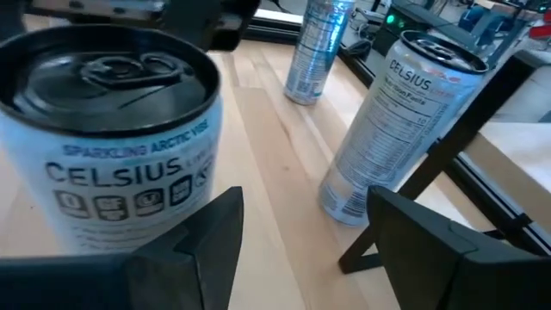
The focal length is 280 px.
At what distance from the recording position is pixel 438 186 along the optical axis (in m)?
0.33

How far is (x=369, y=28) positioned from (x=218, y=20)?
3775 millimetres

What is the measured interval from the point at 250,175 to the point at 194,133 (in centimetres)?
19.8

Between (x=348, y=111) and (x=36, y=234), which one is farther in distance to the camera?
(x=348, y=111)

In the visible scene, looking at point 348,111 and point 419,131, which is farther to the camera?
point 348,111

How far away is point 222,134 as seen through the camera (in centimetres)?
30.6

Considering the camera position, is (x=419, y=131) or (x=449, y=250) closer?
(x=449, y=250)

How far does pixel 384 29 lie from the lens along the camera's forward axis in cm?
317.8

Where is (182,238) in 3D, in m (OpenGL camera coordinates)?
(-0.022, -0.020, -0.067)

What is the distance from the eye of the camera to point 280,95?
0.40 metres

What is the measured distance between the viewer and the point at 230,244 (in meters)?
0.09

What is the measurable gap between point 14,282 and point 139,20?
15.3 cm

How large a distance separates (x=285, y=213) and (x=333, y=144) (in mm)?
129

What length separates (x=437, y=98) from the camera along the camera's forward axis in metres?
0.17

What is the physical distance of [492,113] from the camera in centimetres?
11.7

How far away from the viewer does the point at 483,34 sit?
2.72m

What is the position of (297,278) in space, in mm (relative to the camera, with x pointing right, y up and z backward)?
(18, -94, -210)
